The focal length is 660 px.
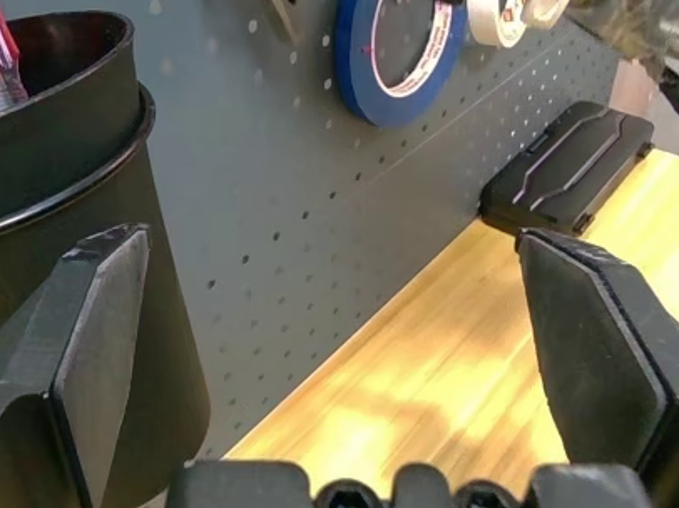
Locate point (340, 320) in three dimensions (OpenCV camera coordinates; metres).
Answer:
(-0.001, 0.045, 0.464)

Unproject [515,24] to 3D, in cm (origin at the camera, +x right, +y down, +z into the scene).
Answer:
(11.5, -15.2, 43.4)

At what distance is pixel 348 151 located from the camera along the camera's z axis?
390 mm

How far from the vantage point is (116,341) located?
0.105 m

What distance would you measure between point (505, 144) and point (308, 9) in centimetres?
31.3

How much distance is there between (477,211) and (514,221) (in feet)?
0.118

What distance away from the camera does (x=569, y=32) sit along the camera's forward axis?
59.8 centimetres

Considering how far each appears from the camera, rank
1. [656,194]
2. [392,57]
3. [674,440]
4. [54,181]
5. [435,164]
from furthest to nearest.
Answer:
[656,194] → [435,164] → [392,57] → [54,181] → [674,440]

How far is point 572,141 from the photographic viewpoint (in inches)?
24.75

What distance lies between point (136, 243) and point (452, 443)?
34.6cm

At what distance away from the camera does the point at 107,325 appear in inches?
3.92

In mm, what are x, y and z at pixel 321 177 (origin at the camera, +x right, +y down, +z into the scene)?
(-11, -44, 379)

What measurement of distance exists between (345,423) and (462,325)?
12.1 cm

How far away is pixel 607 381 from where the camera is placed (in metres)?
0.095

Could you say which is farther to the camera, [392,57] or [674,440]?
[392,57]

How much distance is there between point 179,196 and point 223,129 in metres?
0.037

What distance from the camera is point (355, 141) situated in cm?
39.0

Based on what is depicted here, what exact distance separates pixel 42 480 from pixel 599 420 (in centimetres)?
7.6

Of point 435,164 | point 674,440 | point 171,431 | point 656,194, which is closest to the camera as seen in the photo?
point 674,440

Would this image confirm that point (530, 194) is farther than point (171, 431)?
Yes

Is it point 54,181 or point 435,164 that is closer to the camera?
point 54,181

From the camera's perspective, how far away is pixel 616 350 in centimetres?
9.3

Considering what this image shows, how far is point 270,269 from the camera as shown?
0.375m
